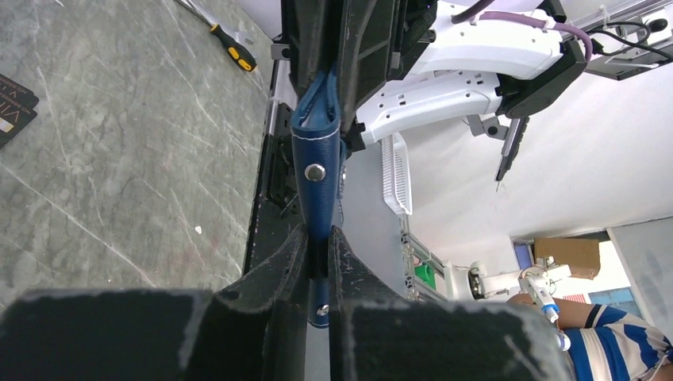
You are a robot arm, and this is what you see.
(1) In the approach direction, what's the distance between the fingertips and the black card at [21, 95]? In millimeters, please.
Solution: 159 millimetres
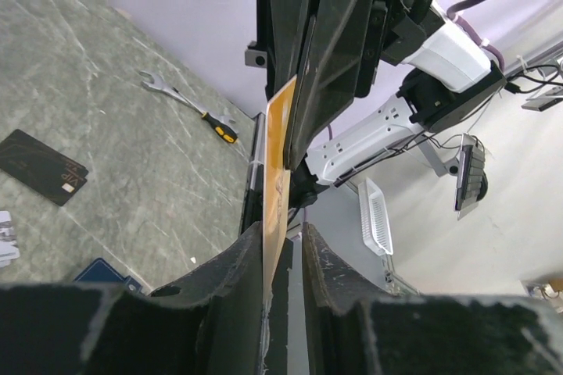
(2) In the approach direction, what's the distance between the fingertips and the black card at [34, 164]? In millimeters, please.
Solution: 191 millimetres
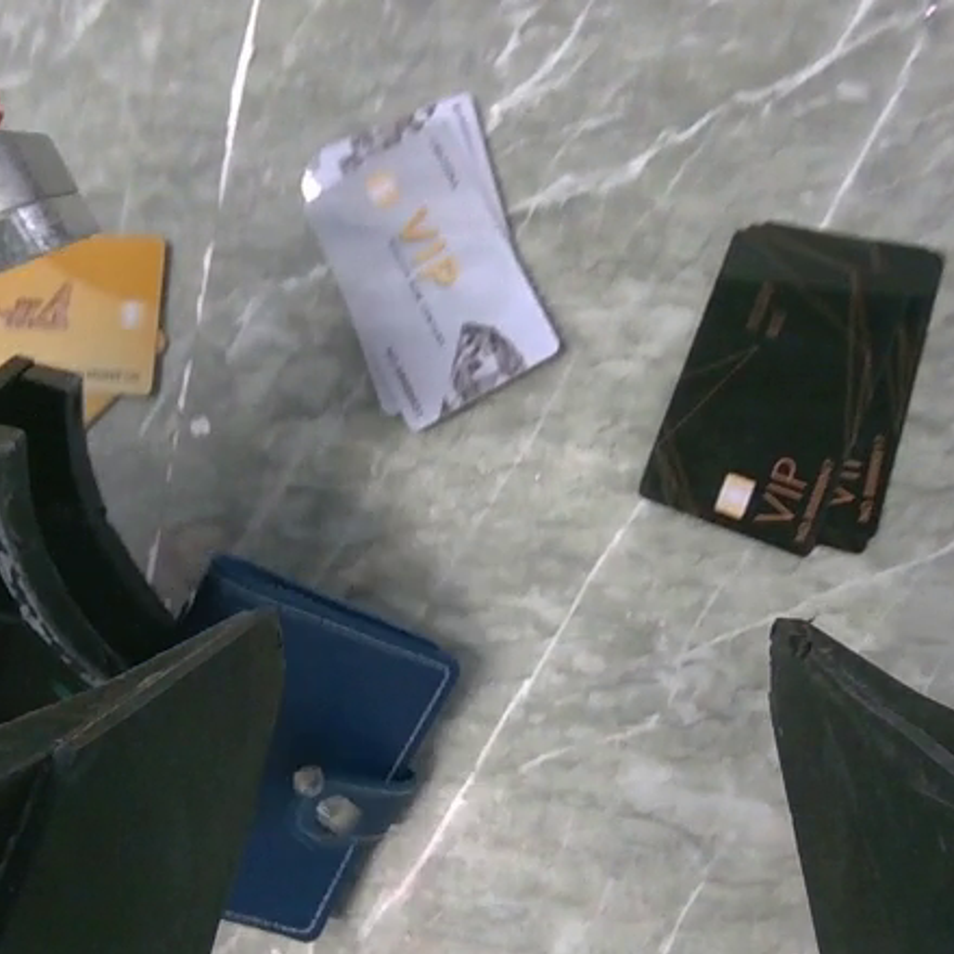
(3) In the approach direction, what's the distance between the fingertips and the black card at [770, 460]? In millimeters, please.
Solution: 108 millimetres
